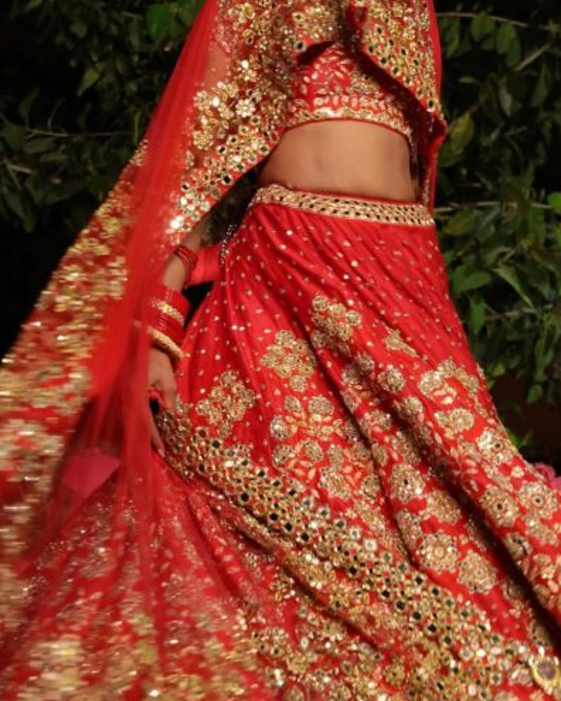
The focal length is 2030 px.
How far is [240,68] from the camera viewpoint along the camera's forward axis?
128 inches

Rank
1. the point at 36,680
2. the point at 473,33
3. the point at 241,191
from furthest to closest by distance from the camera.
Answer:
1. the point at 473,33
2. the point at 241,191
3. the point at 36,680

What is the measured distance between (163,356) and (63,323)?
0.59 feet

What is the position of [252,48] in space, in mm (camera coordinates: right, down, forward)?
(-44, -484, 3271)

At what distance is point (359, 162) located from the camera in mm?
3202

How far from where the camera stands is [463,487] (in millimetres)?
2926

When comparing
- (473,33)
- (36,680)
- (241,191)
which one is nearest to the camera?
(36,680)

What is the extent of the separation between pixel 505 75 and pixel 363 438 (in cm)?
247

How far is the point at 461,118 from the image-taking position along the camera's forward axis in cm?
522

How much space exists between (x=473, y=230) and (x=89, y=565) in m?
2.48

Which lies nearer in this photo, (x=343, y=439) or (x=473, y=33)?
(x=343, y=439)

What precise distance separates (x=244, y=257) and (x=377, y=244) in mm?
211

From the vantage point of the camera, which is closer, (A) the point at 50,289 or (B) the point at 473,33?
(A) the point at 50,289

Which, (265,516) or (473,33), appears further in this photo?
(473,33)

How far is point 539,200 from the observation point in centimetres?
599

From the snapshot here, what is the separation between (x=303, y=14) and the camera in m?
3.24

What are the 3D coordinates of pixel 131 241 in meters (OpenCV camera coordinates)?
(-0.23, -0.17, 3.09)

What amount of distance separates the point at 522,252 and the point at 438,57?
190cm

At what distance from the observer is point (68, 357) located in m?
2.94

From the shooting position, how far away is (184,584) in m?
2.81

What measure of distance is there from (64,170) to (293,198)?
2421 millimetres

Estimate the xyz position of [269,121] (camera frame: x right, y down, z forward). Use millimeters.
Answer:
(-17, -364, 3229)

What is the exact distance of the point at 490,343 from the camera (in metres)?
5.38
